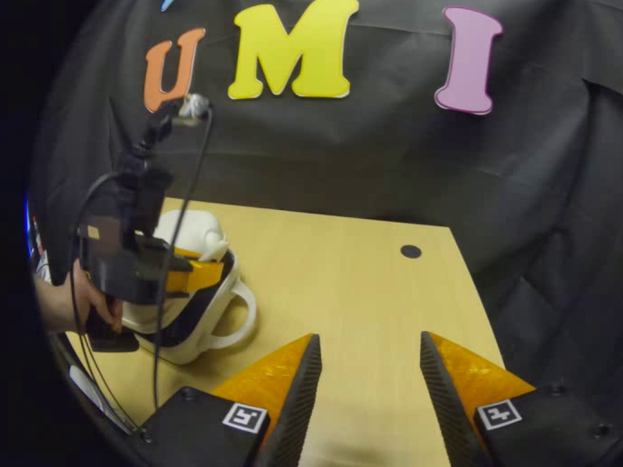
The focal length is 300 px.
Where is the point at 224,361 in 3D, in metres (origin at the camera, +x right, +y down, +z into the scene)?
(-0.152, 0.231, 0.429)

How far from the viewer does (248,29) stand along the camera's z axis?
61.5 centimetres

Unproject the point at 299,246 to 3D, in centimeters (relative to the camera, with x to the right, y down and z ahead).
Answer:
(-2.9, 3.5, 72.7)

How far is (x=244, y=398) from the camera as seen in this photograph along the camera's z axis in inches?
3.61

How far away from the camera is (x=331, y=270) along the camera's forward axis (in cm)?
64.8

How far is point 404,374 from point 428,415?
0.09m

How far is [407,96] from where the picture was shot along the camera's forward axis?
2.090 ft

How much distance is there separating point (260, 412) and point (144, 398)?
0.43m

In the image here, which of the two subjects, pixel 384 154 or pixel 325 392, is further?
pixel 384 154

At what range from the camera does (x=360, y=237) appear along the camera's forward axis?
0.77m

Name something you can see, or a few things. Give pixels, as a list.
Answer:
- suitcase (193,237)

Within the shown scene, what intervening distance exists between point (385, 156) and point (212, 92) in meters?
0.53

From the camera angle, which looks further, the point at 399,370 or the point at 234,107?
the point at 234,107

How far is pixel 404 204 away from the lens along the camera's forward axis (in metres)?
0.82

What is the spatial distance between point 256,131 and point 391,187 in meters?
0.42

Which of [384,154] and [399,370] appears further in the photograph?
[384,154]

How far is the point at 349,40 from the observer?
593 mm

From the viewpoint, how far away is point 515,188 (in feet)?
2.39
